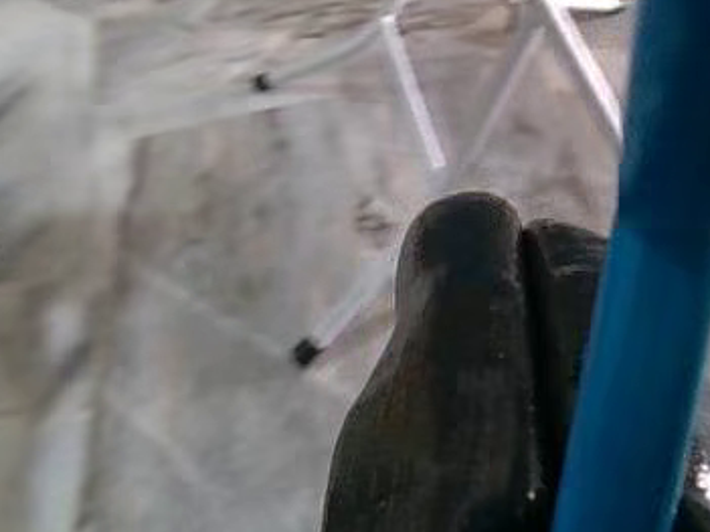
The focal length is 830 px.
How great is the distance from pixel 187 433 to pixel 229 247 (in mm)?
256

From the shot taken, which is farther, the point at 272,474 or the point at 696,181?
the point at 272,474

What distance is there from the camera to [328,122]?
121.4 centimetres

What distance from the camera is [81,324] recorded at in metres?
1.04

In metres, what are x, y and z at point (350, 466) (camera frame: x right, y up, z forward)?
(0.000, -0.016, 0.068)

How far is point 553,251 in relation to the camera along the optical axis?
0.251 ft

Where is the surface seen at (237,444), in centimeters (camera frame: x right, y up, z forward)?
(-12.1, -18.7, 91.6)

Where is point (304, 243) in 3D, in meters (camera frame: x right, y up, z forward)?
(-0.062, 0.030, 1.072)

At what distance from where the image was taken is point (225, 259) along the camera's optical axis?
1074mm

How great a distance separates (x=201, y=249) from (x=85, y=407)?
236 millimetres

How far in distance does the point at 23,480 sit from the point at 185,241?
33.3 cm

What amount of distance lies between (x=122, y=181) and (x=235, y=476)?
19.46 inches

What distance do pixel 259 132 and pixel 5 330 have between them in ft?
1.38

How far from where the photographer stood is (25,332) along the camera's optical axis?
104.4cm

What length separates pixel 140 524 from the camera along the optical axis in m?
0.88

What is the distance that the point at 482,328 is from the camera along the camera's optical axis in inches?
2.71

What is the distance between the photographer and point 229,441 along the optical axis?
0.92 metres

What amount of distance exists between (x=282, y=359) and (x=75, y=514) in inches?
10.08

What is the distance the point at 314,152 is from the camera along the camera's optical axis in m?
1.18
